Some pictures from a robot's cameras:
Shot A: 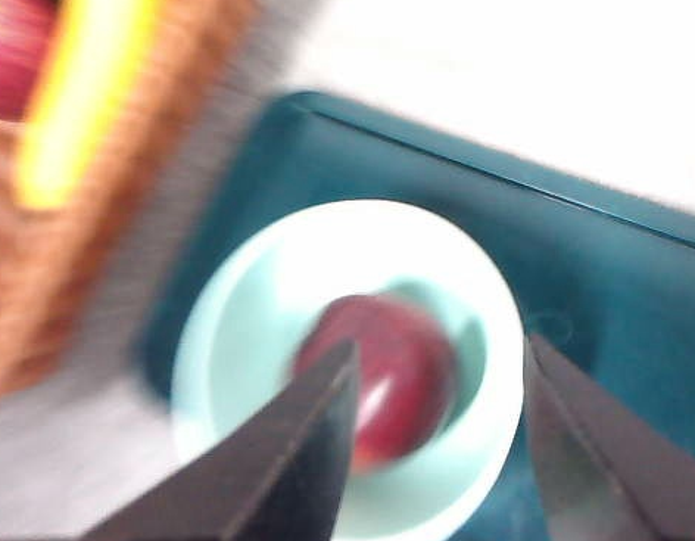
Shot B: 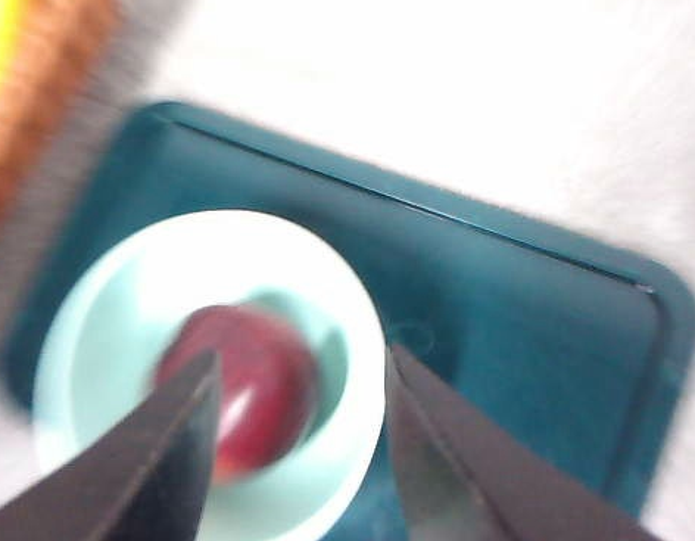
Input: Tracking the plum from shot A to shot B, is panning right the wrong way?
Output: yes
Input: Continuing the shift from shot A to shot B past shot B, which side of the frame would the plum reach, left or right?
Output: left
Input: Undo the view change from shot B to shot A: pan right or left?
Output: right
